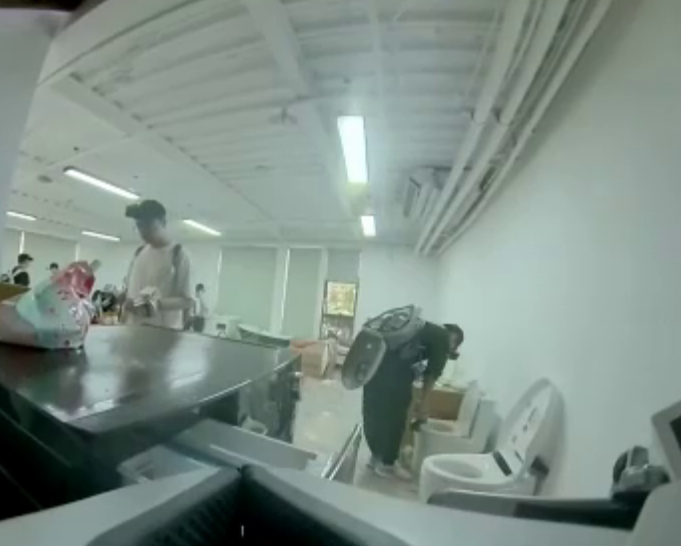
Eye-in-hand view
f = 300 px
> Quick one: the spot at pixel (394, 259) nearer the lens than the spot at pixel (510, 323)? Return JSON.
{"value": false}
> The spot at pixel (132, 87) closer than the spot at pixel (290, 177)? Return JSON.
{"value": true}
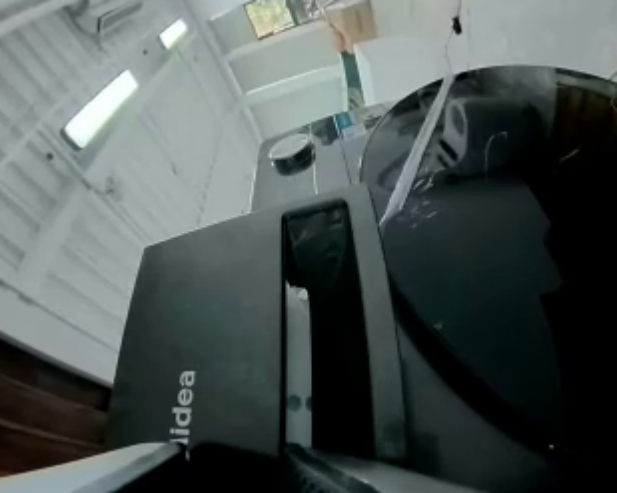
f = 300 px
> Quick one: the spot at pixel (6, 402) nearer the lens than the spot at pixel (36, 116)? Return JSON.
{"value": true}
> The spot at pixel (232, 394) closer than the spot at pixel (12, 324)? Return JSON.
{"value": true}
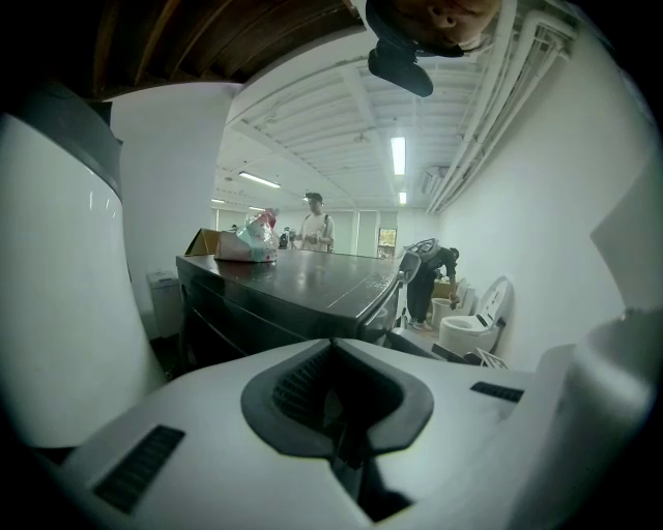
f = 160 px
> Quick one: the spot at pixel (265, 157) nearer the lens than the spot at pixel (440, 137)? Return JSON.
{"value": false}
> The spot at pixel (198, 172) closer than the spot at pixel (472, 260)? Return JSON.
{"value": true}
